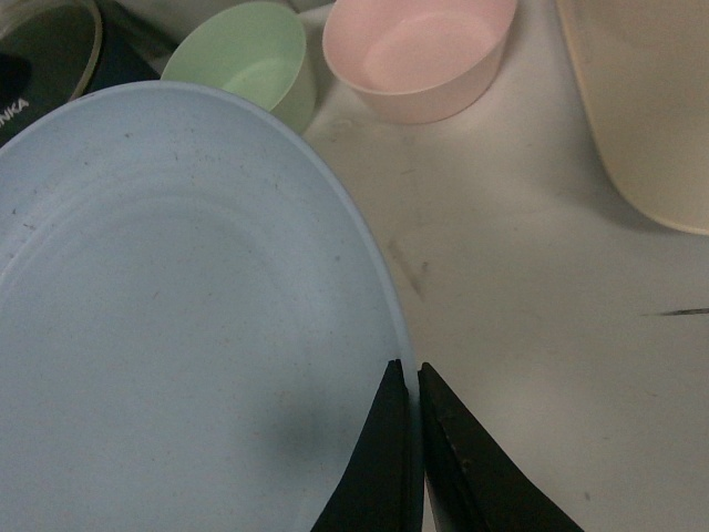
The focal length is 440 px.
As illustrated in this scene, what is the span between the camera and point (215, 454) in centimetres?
13.0

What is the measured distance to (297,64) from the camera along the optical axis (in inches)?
12.48

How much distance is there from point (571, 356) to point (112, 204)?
0.21 metres

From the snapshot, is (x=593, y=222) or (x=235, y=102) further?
(x=593, y=222)

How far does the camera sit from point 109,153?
15.5 centimetres

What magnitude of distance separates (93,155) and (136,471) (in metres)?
0.11

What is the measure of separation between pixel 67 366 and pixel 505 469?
0.15 m

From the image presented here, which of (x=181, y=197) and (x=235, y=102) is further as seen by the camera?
(x=181, y=197)

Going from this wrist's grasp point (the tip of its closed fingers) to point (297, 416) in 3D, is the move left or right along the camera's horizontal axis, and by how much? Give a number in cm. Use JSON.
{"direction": "left", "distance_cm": 2.4}

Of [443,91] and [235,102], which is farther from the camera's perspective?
[443,91]

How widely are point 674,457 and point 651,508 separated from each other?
24mm

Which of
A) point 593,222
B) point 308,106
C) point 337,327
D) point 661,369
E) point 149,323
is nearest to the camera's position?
point 337,327

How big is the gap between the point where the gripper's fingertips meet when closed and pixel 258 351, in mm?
48

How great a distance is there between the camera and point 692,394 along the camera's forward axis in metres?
0.20

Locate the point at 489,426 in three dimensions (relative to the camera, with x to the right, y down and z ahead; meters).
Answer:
(0.067, 0.077, 0.220)

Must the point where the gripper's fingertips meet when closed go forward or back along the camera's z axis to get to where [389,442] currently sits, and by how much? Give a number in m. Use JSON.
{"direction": "back", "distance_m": 0.027}

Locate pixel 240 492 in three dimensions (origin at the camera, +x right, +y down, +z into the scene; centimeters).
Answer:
(-3.3, 6.4, 12.6)

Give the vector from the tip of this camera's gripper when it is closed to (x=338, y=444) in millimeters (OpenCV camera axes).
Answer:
(-12, 24, 18)

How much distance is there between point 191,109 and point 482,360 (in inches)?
7.06

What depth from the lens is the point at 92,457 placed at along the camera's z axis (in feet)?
0.47

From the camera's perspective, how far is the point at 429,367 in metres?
0.09

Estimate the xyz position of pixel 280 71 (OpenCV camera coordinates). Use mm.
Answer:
(-57, -152, 334)

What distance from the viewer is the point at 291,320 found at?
0.13 m

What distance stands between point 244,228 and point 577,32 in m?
0.24

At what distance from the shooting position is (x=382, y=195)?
28.4 cm

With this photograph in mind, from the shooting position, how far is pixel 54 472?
0.478 feet

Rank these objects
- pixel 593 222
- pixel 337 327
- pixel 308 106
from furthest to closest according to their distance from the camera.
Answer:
pixel 308 106 → pixel 593 222 → pixel 337 327
